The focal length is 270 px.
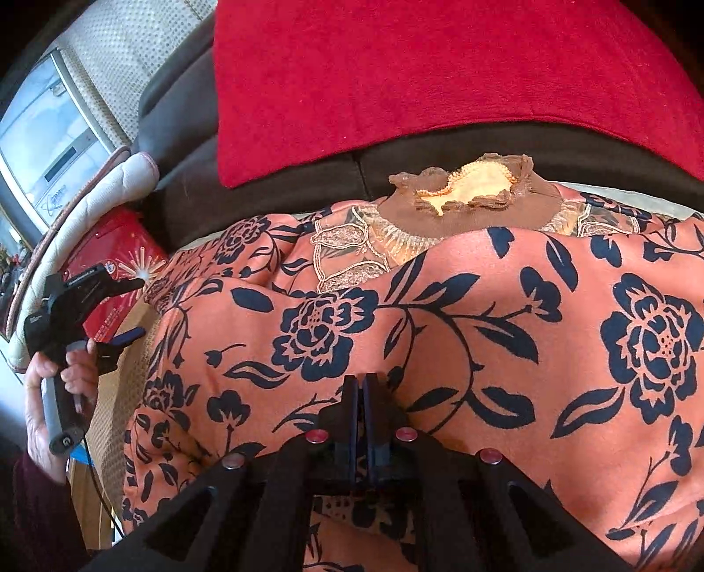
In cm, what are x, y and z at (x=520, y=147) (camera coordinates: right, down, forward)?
(16.5, -15.6, 19.5)

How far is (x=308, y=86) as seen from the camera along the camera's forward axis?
257mm

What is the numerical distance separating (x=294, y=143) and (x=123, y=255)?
1.550 feet

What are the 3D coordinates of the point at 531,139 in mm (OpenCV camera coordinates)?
(174, -164, 184)

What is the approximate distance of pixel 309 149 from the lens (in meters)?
0.30

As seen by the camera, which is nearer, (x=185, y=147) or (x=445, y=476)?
(x=445, y=476)

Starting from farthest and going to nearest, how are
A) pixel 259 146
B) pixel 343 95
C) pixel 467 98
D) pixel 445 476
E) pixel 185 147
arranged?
pixel 185 147 > pixel 259 146 > pixel 343 95 > pixel 467 98 > pixel 445 476

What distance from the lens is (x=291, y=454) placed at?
68 millimetres

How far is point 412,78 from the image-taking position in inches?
8.12

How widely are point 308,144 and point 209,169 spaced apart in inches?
8.77

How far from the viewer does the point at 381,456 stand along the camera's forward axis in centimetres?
7.1

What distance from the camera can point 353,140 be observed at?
270 mm

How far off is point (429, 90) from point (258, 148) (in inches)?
9.86

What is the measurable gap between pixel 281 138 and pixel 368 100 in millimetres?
134

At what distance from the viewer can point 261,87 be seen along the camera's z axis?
0.28 metres

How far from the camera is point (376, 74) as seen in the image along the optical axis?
0.22 m

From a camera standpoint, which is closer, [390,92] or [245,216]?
[390,92]

